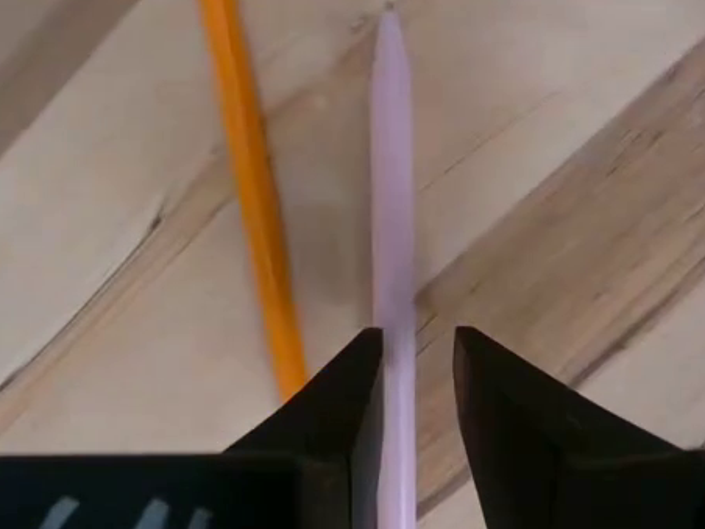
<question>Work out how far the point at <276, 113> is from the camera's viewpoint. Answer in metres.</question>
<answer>About 0.112 m.</answer>
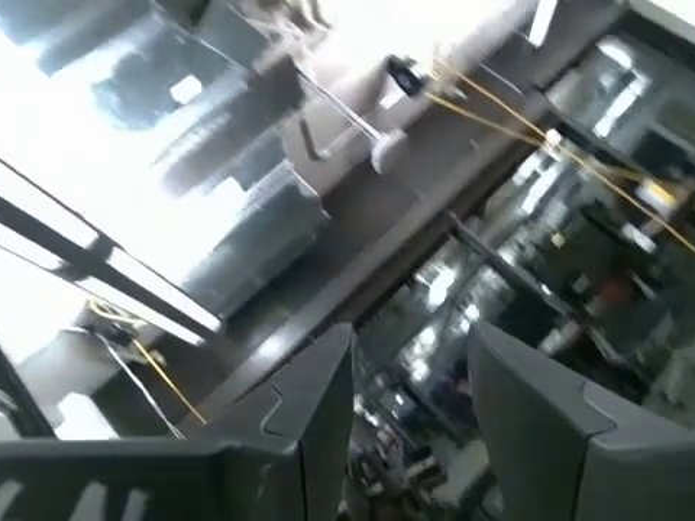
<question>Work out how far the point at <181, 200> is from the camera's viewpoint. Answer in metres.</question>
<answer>About 2.779 m.</answer>
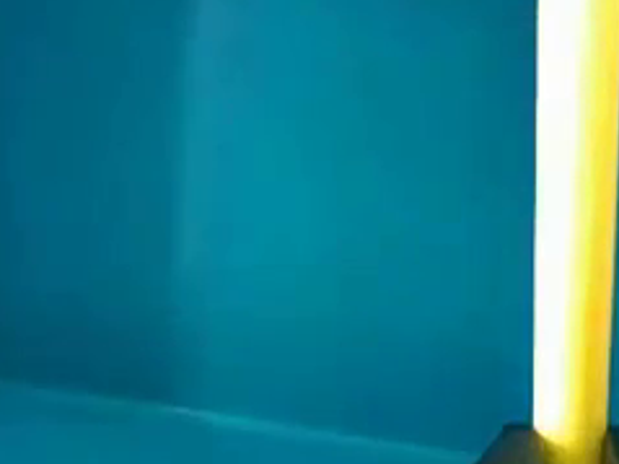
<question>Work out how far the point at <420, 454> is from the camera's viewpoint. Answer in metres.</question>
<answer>About 0.208 m.</answer>
